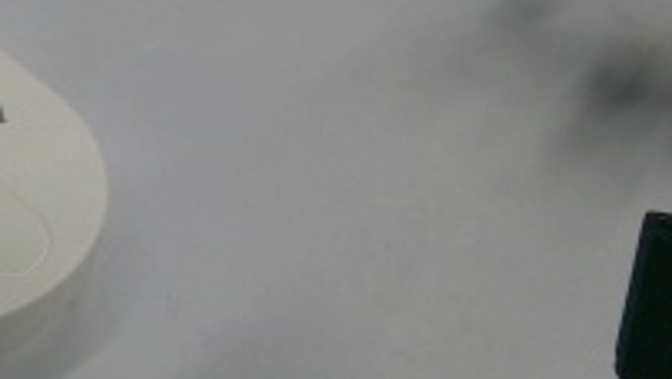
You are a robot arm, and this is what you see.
how far the spot at pixel 357,167 from the spot at pixel 400,1
1: 7.6 cm
2: 24.3 cm
3: 4.3 cm
4: 13.6 cm
4
Depth reading at the spot at pixel 357,167?
1: 15.8 cm
2: 29.4 cm
2
How do the spot at pixel 603,267 and the spot at pixel 151,260 compare, which is closer to the camera?
1: the spot at pixel 603,267
2: the spot at pixel 151,260
2
Please estimate how far the spot at pixel 151,260 lies from the spot at pixel 603,267.
1: 18.7 cm
2: 13.0 cm
1
